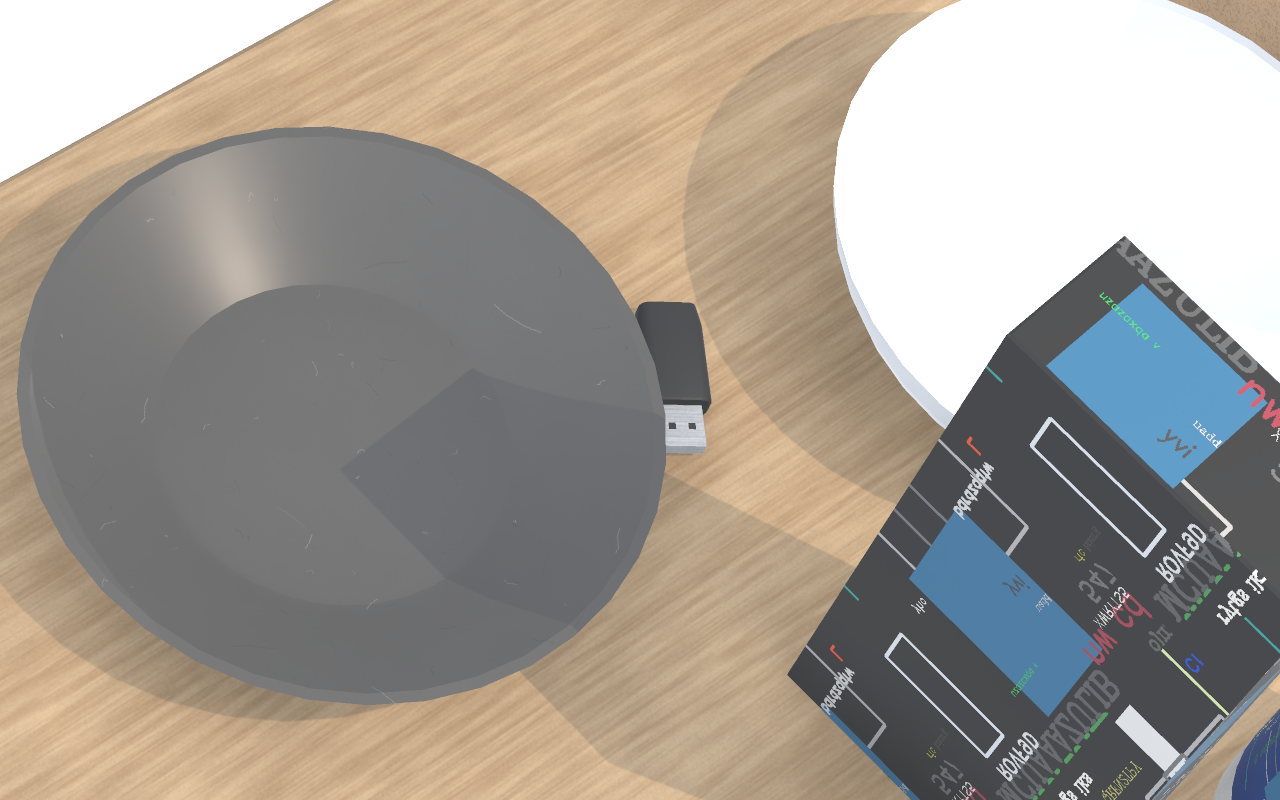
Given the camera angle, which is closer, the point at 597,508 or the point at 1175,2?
the point at 597,508

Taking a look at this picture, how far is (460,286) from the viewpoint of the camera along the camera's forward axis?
98.4cm

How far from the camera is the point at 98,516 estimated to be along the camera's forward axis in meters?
0.92

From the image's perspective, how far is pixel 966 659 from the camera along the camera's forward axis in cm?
89.8

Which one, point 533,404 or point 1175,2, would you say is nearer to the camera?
point 533,404

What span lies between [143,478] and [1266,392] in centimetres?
28.2

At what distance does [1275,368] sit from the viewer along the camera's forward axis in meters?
1.03

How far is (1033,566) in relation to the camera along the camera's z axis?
857 millimetres

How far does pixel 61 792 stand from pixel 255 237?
158mm

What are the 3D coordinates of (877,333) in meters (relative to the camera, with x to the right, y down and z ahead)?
(0.060, -0.017, 0.966)

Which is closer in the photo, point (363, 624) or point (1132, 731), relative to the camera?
point (1132, 731)

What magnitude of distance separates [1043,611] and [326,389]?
0.20 meters

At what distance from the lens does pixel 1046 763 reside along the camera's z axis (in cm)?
89.9

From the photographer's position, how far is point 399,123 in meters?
1.01

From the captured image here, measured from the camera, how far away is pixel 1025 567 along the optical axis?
0.86 m

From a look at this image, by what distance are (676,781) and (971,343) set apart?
15.6cm

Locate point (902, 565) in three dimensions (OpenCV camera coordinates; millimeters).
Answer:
(61, 39, 895)
